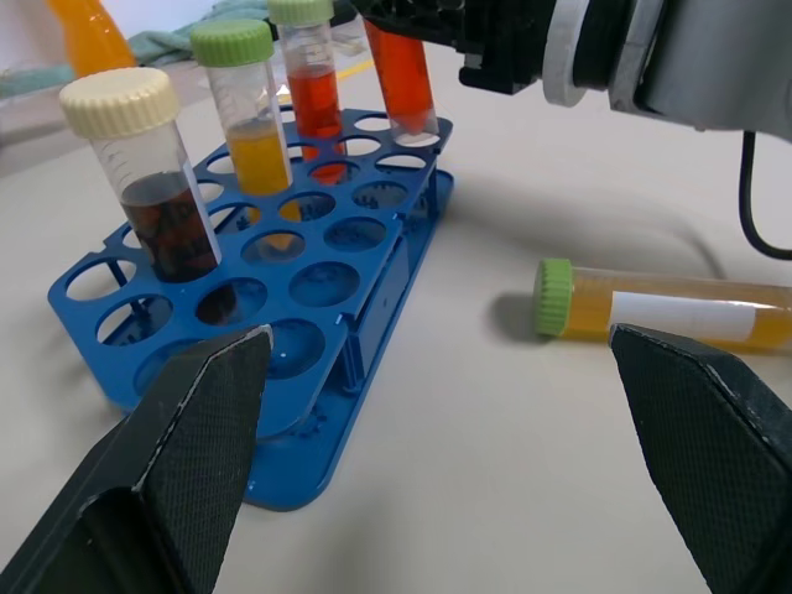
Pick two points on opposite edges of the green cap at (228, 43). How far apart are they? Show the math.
Physical span ≈ 3.3 cm
Opposite edges: (191, 43), (271, 43)
Span in the image = 271 − 191 = 80 px
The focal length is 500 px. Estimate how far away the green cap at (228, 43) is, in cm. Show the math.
Depth = focal length × physical span / span in the image = 500 × 3.3 / 80 = 20.6 cm
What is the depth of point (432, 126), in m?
0.29
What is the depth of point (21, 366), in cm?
23.3
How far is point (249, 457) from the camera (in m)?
0.09
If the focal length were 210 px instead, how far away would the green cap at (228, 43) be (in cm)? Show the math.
Depth = focal length × physical span / span in the image = 210 × 3.3 / 80 = 8.7 cm
